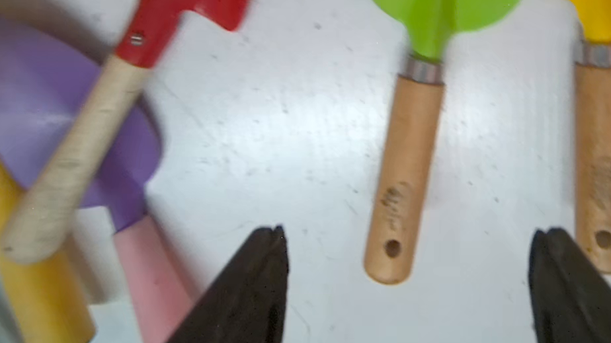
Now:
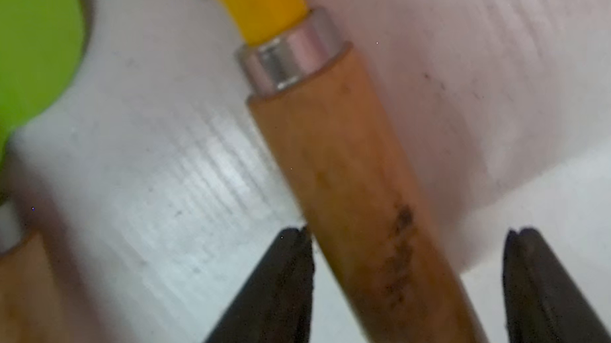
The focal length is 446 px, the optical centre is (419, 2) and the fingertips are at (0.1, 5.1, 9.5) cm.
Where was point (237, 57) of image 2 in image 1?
[576, 43]
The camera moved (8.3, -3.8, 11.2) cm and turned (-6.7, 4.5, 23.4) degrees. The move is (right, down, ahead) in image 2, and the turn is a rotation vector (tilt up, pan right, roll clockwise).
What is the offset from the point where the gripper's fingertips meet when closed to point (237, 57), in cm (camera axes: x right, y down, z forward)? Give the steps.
Same point in image 1: (576, 43)
Lens distortion: small
Without the rotation = (576, 43) rotated by (6.7, -4.5, -23.4) degrees = (532, -66)
Parallax in x = 532 - 237 = 295 px
Pixels from centre = 532 - 419 = 113 px
Depth = (focal length × move right - pixels from centre × move ahead) / parallax = (446 × 8.3 - 113 × 11.2) / 295 = (3701.8 - 1265.6) / 295 = 2436.2 / 295 = 8.3 cm
Right of the camera = (x - centre x) × depth / focal length = (237 - 419) × 8.3 / 446 = -3.4 cm
Down from the camera = (y - centre y) × depth / focal length = (57 - 2) × 8.3 / 446 = 1.0 cm
Offset = (right, down, depth) - fingertips = (-3.4, 1.0, 8.3) - (0.1, 5.1, 9.5) = (-3.5, -4.1, -1.2) cm
Is that point where the fingertips would close? no
